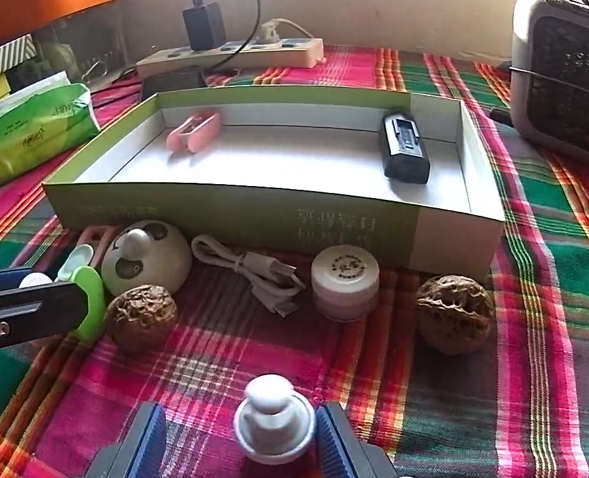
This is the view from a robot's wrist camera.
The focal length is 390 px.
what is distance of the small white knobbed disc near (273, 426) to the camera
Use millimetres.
102
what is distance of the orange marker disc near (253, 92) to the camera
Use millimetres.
No orange marker disc visible.
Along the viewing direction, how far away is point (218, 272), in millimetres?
181
